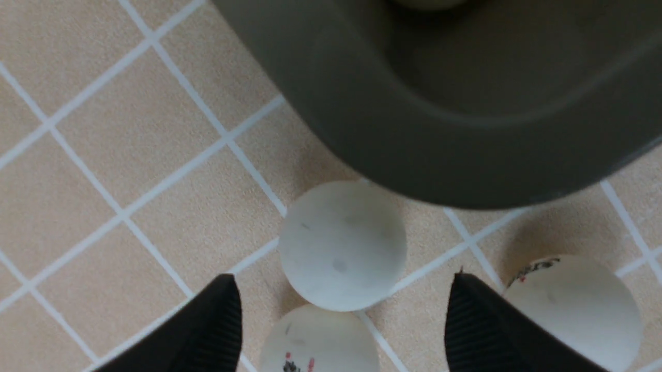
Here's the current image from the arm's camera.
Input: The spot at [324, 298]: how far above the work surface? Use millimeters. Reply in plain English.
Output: It's 33 mm up.
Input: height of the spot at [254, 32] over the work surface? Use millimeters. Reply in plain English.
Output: Its height is 89 mm.
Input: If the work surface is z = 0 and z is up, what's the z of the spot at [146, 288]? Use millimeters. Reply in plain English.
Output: Its height is 0 mm.
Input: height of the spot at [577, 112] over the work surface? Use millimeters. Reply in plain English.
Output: It's 87 mm up.
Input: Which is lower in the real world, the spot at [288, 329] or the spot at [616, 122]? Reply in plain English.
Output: The spot at [288, 329] is lower.
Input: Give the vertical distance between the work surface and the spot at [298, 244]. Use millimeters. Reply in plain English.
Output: Its height is 32 mm.
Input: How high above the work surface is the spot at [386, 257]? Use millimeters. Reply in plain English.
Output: It's 32 mm up.
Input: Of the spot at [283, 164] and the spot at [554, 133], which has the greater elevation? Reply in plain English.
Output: It's the spot at [554, 133].
